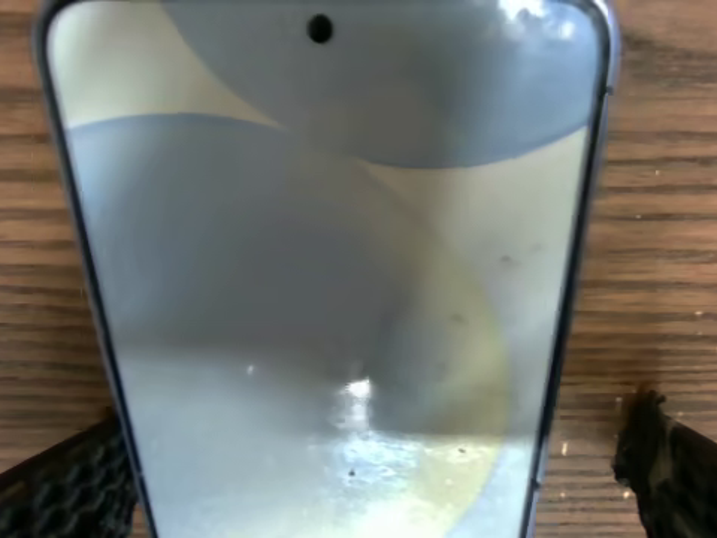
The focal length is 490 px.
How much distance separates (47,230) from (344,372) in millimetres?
55

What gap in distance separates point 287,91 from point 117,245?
0.04 meters

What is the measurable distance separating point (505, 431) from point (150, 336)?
0.212 ft

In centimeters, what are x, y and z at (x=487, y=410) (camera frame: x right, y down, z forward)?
(2.3, 2.5, 8.6)

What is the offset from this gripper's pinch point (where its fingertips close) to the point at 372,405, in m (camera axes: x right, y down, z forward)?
(0.001, -0.010, -0.010)

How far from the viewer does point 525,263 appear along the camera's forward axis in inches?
2.97

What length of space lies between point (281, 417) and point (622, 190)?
6.9 cm

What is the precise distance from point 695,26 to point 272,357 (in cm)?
8.1

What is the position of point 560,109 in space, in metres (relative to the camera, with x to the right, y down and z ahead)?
(0.028, -0.022, 0.067)

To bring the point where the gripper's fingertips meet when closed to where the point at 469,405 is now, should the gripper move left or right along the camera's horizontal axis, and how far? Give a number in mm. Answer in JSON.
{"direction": "right", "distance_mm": 18}

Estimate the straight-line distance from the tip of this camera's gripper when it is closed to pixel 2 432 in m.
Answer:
0.07

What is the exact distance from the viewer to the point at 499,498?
9.3 cm

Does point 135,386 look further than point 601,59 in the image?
Yes

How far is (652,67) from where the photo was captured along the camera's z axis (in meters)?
0.07

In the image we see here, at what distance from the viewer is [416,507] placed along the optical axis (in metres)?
0.09

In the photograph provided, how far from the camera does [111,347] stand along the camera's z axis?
0.274 ft

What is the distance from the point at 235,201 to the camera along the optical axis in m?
0.07

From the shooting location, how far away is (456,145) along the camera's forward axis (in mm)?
69

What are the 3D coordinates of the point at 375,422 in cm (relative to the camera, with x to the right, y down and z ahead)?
(0.3, 2.7, 8.7)

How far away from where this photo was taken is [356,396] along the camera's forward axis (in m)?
0.09

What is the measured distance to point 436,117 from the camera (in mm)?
68

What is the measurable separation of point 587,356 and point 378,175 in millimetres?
52

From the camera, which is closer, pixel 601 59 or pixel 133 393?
pixel 601 59
